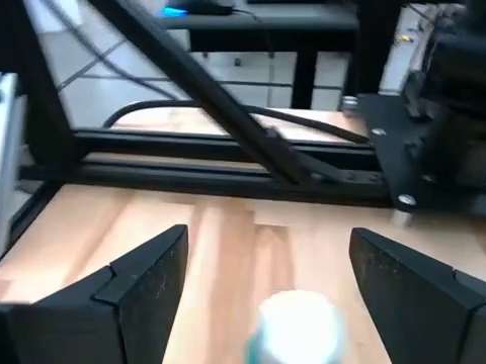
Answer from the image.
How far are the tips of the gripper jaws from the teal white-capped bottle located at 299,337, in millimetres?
31
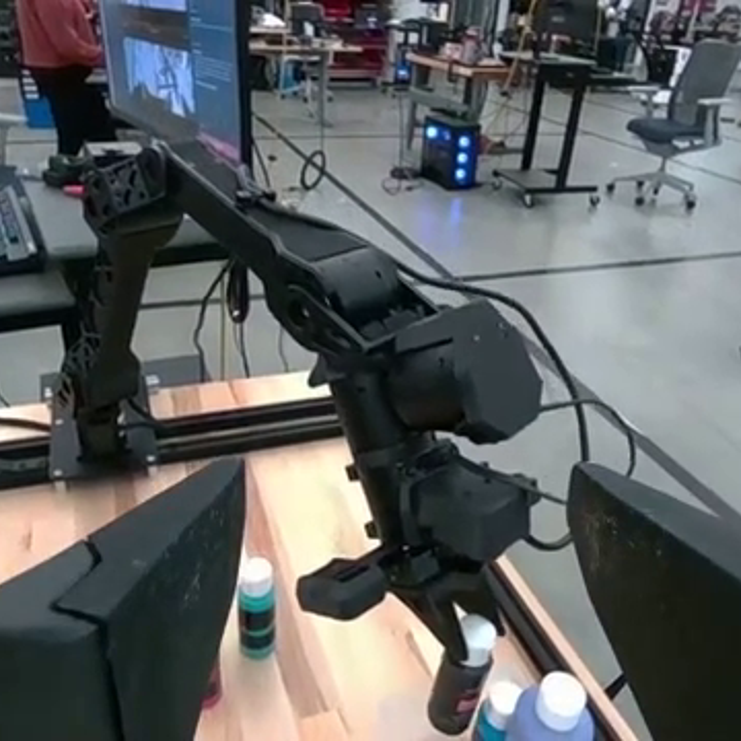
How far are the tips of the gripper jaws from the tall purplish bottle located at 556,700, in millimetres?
373
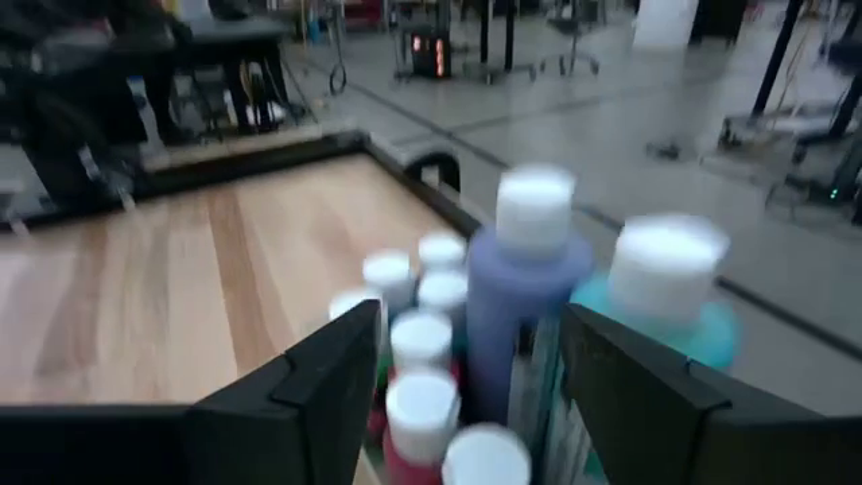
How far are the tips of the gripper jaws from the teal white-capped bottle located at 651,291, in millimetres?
56
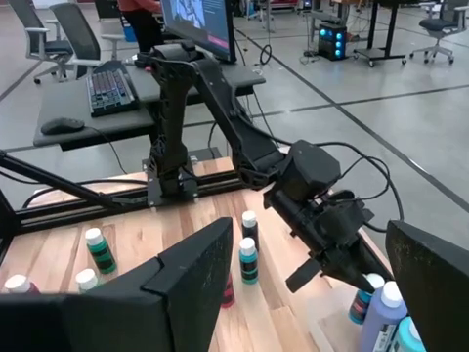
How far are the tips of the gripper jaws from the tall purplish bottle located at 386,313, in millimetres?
373
